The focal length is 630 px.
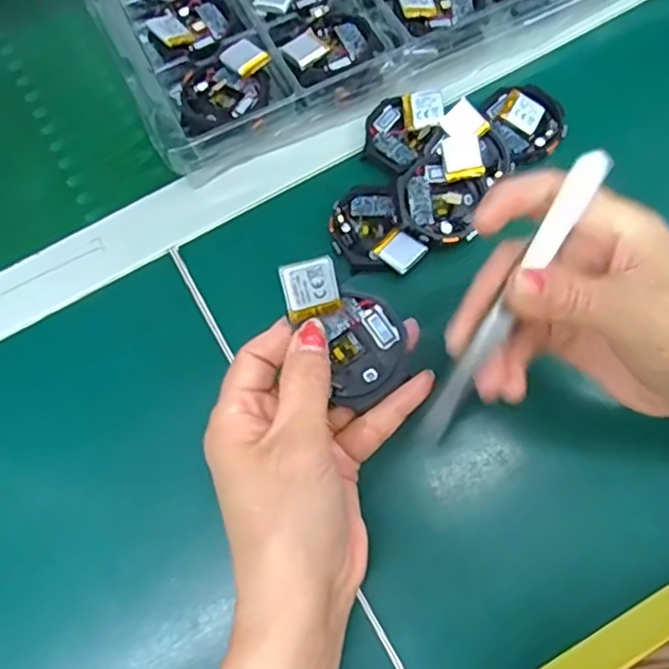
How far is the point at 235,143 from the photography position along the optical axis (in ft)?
1.213

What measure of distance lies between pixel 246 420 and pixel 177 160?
0.179 meters

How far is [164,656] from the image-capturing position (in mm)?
295

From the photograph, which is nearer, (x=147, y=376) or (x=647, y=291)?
(x=647, y=291)

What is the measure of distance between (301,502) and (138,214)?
0.224 meters

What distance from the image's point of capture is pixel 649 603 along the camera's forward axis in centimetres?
29.6

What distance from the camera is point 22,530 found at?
0.320 meters

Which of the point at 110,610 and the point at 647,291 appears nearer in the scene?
the point at 647,291

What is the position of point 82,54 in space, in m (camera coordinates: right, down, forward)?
(-0.171, -0.190, 0.426)

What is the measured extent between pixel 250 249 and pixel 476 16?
19.4 cm

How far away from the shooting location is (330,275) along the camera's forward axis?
0.819 ft

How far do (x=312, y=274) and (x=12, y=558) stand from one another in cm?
21.6

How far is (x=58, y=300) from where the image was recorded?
356 mm

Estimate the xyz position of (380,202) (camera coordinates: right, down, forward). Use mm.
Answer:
(26, -76, 360)

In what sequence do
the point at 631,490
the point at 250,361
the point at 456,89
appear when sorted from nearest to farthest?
the point at 250,361 → the point at 631,490 → the point at 456,89

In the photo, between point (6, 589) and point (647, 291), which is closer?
point (647, 291)

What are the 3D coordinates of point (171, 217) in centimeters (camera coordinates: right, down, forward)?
(-9.6, -6.9, 37.0)

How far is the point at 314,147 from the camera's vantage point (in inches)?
14.89

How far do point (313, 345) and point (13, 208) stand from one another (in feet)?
1.331

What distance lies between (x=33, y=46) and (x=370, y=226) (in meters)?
0.277

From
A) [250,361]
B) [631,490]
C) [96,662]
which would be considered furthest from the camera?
[631,490]

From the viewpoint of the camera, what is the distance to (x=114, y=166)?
0.394 metres

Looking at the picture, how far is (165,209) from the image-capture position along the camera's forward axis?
37.2 centimetres
